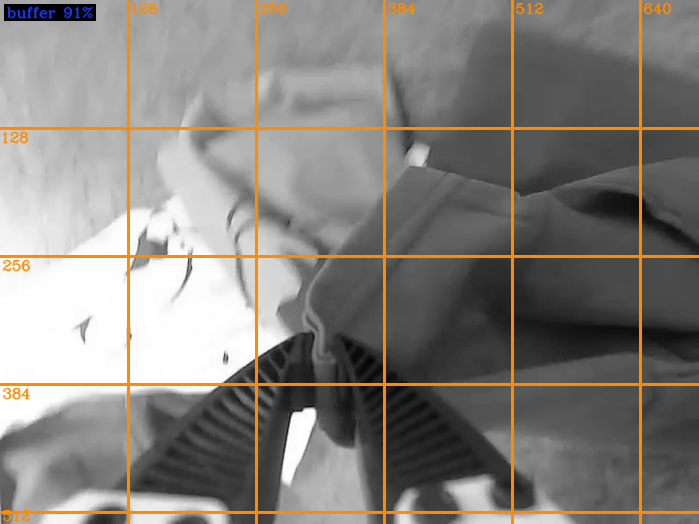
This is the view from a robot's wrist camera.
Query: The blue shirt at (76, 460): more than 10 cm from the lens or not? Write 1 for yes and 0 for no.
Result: 1
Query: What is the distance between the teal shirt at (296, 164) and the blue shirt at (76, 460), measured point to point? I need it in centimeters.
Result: 18.7 cm
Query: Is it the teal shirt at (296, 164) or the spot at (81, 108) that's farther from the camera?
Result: the spot at (81, 108)
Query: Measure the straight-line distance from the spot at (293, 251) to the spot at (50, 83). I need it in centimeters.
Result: 25.8 cm
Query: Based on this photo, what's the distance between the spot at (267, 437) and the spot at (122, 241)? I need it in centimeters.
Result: 24.5 cm
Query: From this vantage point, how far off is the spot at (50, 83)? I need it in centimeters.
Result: 34.0 cm
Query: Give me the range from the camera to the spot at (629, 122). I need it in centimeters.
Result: 22.7 cm
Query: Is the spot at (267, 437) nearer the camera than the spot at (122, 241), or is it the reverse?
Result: the spot at (267, 437)
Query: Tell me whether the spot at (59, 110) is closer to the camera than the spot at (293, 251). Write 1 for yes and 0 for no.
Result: 0
